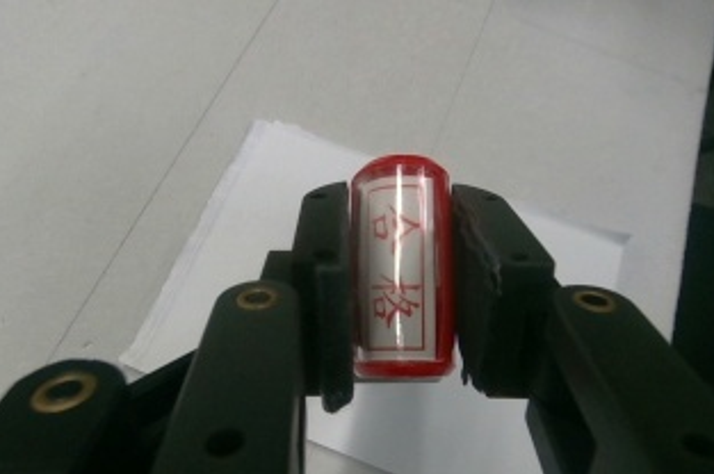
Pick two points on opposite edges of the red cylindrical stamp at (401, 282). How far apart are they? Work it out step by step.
Physical size ≈ 4.6 cm
Edges: (399, 155), (404, 376)
Size in pixels = √((404 - 399)² + (376 - 155)²) = 221 px
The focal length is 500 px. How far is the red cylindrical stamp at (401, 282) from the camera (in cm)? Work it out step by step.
Depth = focal length × physical size / size in pixels = 500 × 4.6 / 221 = 10.4 cm
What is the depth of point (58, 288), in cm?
17.1
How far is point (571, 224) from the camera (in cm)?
19.5
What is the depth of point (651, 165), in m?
0.21
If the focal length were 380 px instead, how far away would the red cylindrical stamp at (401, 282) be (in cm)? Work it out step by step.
Depth = focal length × physical size / size in pixels = 380 × 4.6 / 221 = 7.9 cm
